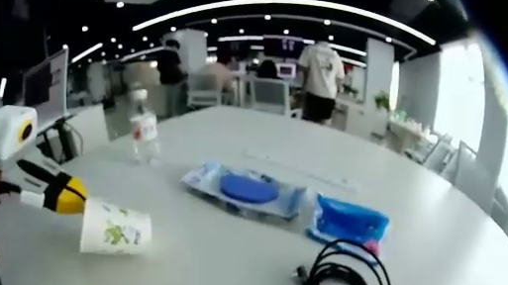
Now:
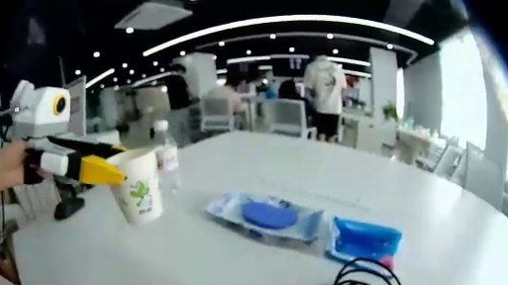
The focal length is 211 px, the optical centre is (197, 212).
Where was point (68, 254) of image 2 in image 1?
[42, 228]
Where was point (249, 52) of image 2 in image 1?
[241, 31]
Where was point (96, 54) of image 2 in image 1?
[84, 29]
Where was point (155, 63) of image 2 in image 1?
[145, 38]
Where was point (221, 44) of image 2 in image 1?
[213, 21]
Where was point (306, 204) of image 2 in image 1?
[288, 180]
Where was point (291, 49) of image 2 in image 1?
[285, 32]
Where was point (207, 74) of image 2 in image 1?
[197, 51]
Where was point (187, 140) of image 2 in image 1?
[173, 113]
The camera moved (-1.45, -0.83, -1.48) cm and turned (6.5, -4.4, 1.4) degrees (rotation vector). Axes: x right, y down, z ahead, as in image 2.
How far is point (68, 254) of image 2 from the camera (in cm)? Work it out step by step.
In image 1: (42, 228)
Lens distortion: too large to triangulate
Depth by eye ≈ 34.2 cm
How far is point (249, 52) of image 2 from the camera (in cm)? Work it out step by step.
In image 1: (241, 31)
Lens distortion: too large to triangulate
Depth by eye ≈ 403.2 cm
